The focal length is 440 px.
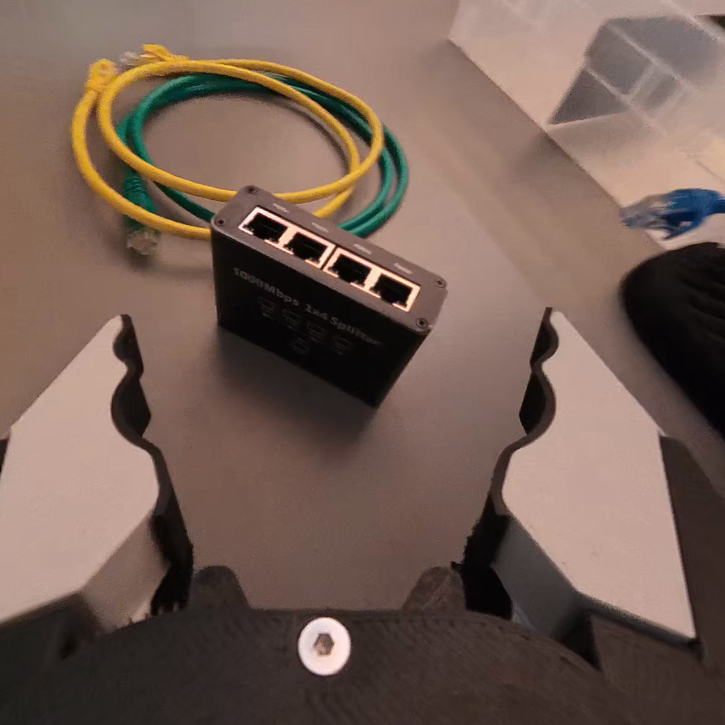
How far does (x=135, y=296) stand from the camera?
0.193 m

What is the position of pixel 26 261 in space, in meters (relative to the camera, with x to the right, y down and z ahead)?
(-0.153, -0.047, 0.188)

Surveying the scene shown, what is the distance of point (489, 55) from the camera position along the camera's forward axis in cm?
35.7

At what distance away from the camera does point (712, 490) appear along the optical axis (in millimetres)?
77

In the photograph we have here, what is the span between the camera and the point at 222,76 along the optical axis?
0.274m

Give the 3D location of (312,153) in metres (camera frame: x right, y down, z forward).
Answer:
(-0.032, -0.134, 0.269)

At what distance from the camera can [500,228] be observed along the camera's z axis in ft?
0.903

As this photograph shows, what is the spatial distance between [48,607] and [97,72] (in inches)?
11.57

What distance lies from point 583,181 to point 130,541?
1.180 ft

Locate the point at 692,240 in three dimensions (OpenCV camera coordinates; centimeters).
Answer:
(21.2, -8.1, 29.3)

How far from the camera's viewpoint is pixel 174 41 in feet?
0.949

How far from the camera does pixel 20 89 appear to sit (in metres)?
0.235

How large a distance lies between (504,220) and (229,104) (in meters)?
0.193

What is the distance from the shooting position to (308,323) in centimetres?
16.8

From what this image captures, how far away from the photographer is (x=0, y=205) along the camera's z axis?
198 mm
